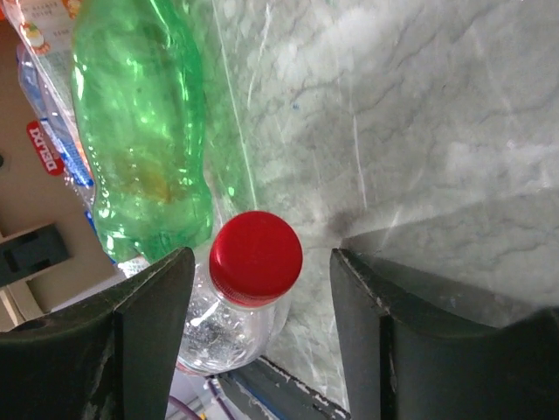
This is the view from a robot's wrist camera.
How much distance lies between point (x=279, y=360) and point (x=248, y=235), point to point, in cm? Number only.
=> 17
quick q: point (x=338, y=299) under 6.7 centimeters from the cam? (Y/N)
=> N
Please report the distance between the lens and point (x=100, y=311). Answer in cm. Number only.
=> 8
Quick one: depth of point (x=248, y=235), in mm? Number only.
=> 126
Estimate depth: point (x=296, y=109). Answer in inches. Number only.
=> 5
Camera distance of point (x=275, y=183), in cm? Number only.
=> 17
